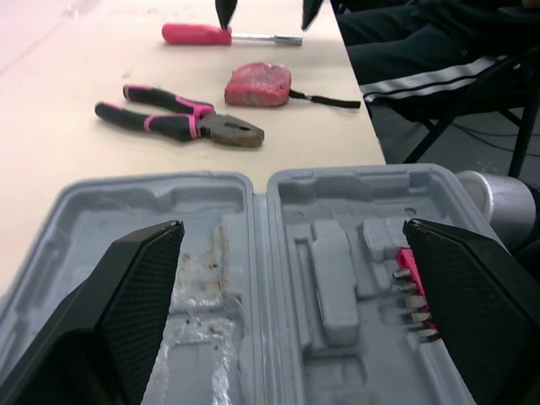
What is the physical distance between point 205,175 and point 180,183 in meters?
0.02

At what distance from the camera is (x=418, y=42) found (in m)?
0.82

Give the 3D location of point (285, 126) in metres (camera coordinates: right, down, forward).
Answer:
(0.014, -0.064, 0.279)

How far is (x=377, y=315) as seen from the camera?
0.16 m

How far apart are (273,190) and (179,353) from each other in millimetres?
103

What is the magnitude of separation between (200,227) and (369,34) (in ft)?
2.93

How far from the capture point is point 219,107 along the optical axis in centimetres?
30.3

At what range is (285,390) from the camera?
12.8 cm

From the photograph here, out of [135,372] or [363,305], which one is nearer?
[135,372]

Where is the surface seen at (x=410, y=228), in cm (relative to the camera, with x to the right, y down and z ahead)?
(4.3, 0.8, 10.1)

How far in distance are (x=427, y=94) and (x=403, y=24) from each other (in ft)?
0.75

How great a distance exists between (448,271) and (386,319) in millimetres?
85

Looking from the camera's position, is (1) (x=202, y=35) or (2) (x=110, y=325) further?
(1) (x=202, y=35)

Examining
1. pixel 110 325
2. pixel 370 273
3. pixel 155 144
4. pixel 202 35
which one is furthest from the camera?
pixel 202 35

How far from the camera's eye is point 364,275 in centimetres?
17.0

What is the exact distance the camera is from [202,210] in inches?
7.99

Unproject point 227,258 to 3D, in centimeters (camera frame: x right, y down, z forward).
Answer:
(-2.2, 3.0, 17.6)

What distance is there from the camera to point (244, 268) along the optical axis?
0.17 metres

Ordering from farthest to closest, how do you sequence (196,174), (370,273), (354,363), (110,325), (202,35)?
(202,35) > (196,174) > (370,273) > (354,363) > (110,325)

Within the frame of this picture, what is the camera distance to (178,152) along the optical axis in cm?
26.2

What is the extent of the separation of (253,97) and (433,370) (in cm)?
24.6

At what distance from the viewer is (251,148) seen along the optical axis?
259 mm

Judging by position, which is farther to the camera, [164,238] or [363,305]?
[363,305]
